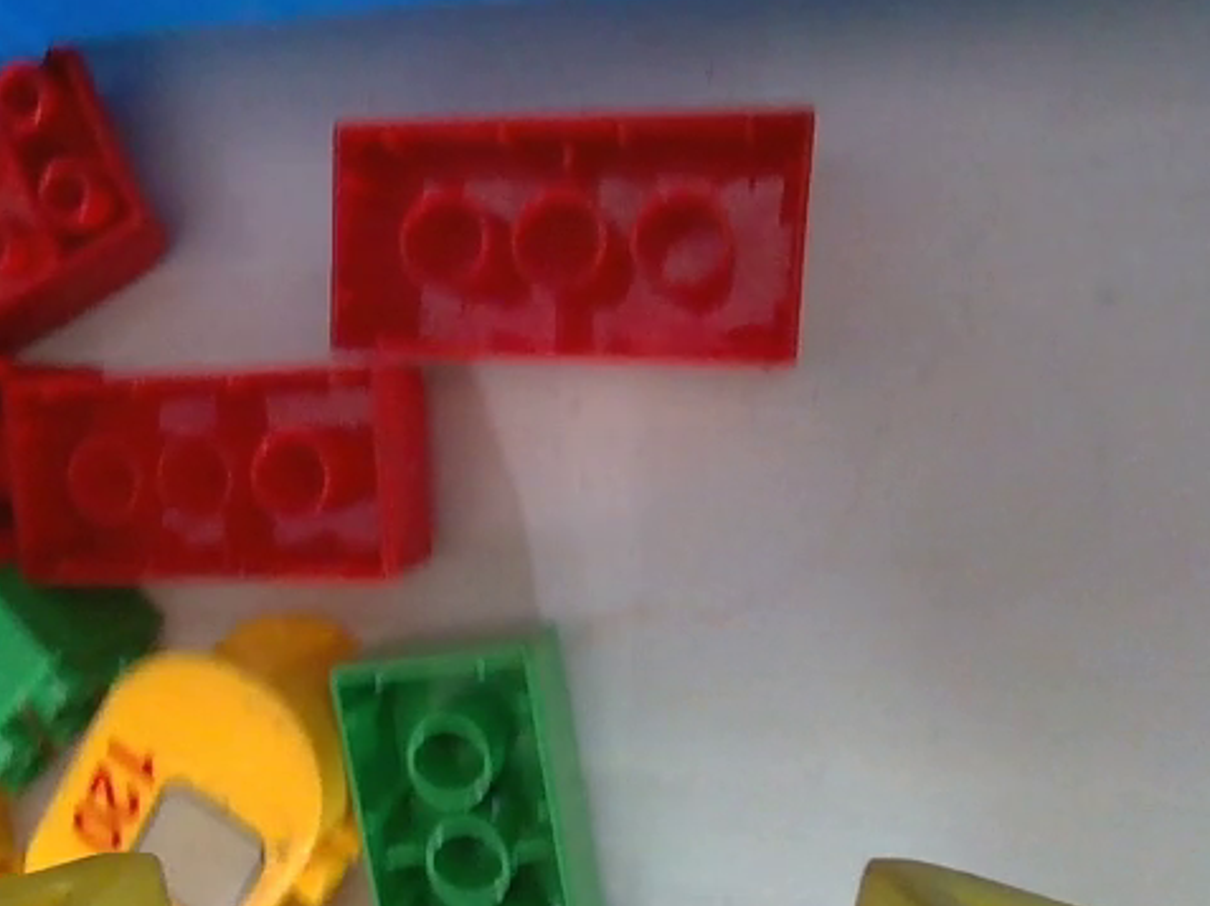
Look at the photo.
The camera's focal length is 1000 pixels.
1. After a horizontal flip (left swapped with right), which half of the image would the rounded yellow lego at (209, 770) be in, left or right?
Right.
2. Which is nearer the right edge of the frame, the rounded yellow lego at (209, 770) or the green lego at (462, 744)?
The green lego.
